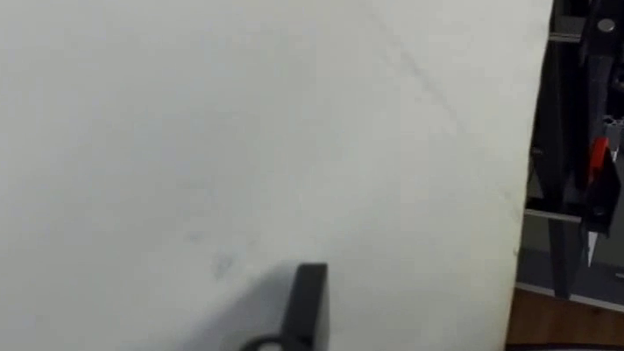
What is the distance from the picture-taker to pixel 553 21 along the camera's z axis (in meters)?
0.386

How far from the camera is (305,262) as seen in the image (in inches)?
6.66

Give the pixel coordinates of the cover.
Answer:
[162, 115]

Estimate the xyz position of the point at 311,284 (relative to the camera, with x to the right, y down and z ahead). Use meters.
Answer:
(0.000, 0.024, 0.142)

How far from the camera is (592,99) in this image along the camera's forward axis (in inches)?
19.89

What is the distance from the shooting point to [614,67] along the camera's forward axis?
55.1 cm

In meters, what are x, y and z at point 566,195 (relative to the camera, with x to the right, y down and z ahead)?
(0.217, 0.017, 0.529)

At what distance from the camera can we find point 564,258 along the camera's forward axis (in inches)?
24.11

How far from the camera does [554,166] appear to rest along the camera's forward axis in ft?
1.654

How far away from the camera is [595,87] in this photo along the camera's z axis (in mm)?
502

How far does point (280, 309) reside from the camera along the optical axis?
0.165 m
